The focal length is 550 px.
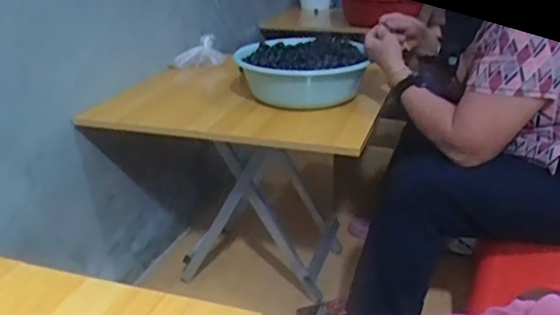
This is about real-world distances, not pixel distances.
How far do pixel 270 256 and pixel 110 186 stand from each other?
500 mm

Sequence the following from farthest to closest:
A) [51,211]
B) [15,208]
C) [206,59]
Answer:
1. [206,59]
2. [51,211]
3. [15,208]

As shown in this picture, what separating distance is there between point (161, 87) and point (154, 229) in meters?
0.394

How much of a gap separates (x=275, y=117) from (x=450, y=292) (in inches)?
27.93

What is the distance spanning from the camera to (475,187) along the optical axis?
942 millimetres

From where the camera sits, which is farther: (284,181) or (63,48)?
(284,181)

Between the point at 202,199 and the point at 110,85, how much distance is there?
46.4 cm

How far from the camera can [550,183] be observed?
929 mm

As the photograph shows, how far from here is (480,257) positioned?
130.5 cm

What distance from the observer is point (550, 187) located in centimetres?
92.9

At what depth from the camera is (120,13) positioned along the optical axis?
125.4 cm

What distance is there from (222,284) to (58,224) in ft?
1.508

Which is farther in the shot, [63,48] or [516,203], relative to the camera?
[63,48]

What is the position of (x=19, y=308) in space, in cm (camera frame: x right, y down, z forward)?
(-27.2, 15.8, 57.3)

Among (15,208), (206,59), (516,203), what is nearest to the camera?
(516,203)

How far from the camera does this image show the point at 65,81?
3.719ft

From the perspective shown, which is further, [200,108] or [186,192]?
[186,192]

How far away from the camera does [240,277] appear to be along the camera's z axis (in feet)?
4.720

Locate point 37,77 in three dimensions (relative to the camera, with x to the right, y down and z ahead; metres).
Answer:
(-0.466, -0.153, 1.054)

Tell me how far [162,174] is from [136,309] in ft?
3.446

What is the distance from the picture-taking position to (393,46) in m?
1.107

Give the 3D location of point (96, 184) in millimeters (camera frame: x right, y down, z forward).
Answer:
(-424, 62, 1268)

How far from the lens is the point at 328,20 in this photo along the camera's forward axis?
2524 mm
